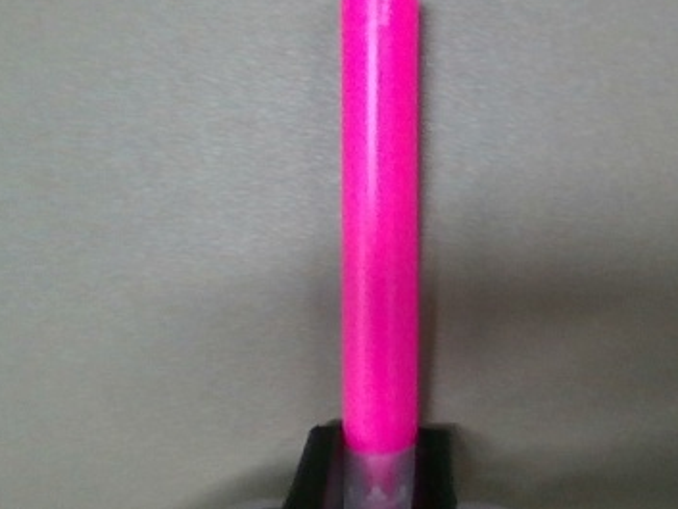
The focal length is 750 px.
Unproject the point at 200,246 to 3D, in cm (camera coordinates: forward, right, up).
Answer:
(15.5, -2.7, 0.2)

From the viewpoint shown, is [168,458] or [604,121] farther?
[168,458]

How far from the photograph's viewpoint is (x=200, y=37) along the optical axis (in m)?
0.149

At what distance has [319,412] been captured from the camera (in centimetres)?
16.0

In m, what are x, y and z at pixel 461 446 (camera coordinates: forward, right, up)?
(0.155, 0.026, -0.039)

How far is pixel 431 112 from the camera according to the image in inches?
5.74

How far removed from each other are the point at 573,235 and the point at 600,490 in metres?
0.053

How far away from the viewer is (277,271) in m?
0.153

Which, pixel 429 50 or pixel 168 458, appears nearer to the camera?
pixel 429 50

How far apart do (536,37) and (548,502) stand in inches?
3.68

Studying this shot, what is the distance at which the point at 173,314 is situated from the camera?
0.517 feet

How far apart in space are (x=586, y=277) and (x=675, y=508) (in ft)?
0.167

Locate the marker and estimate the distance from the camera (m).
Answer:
(383, 223), 0.139 m

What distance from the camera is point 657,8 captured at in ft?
0.435

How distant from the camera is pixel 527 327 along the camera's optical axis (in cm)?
14.7

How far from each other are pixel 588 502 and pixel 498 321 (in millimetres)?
42

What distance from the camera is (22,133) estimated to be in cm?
15.8
